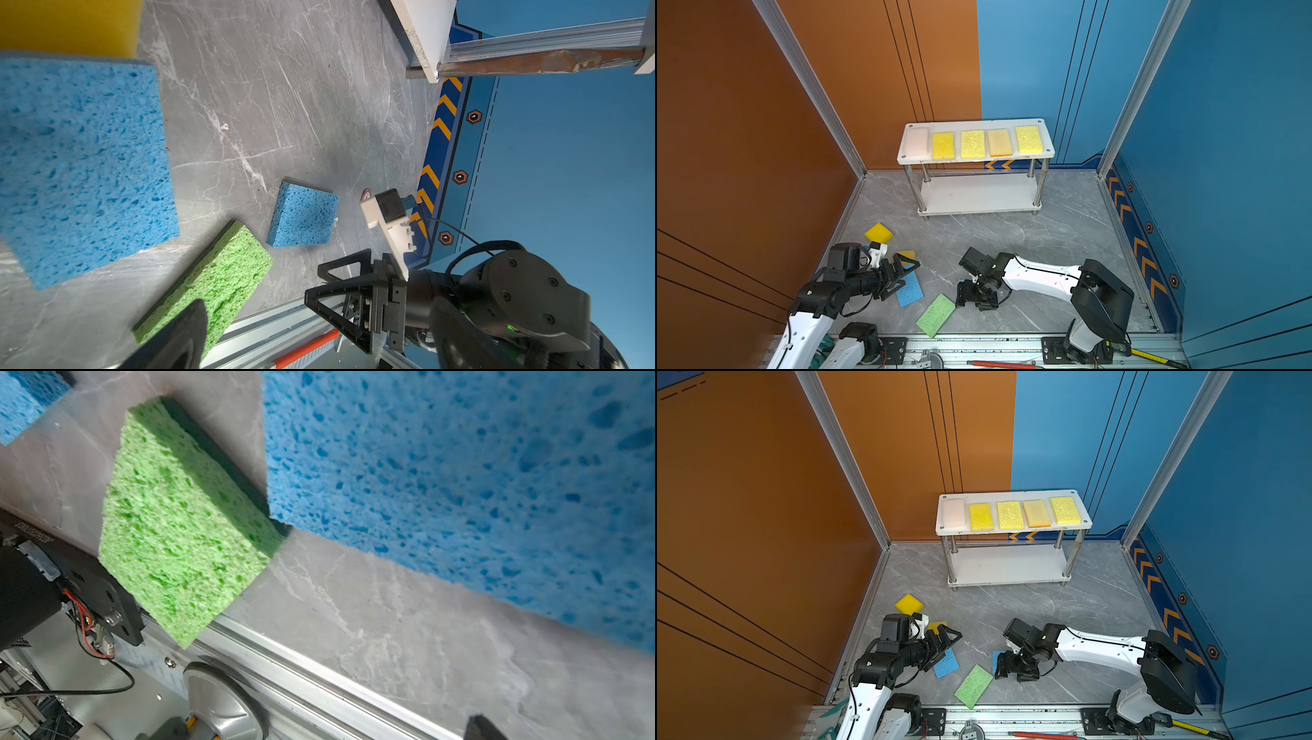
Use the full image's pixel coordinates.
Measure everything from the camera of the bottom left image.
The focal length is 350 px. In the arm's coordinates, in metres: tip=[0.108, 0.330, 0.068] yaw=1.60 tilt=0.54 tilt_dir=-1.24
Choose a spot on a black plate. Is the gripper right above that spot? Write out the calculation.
Black plate: pixel (83, 571)
Where the gripper would land: (392, 602)
Error right in the image ≈ -0.220 m
Error up in the image ≈ -0.068 m (measured in the arm's xy plane; from this camera angle, the point appears above the landing spot)
Image right, in the arm's axes = (cos(yaw), sin(yaw)) = (cos(1.60), sin(1.60)) = (-0.029, 1.000)
Image up, in the arm's axes = (-sin(yaw), cos(yaw)) = (-1.000, -0.029)
Move = error right × image right + error up × image up = -0.220 × (-0.029, 1.000) + (-0.068) × (-1.000, -0.029) = (0.074, -0.218) m
Goal = tip + move = (0.108, 0.330) + (0.074, -0.218) = (0.182, 0.112) m
Length of the move = √(0.074² + (-0.218)²) = 0.230 m
Lined up (within 0.02 m)? 0.230 ≥ 0.02, so no
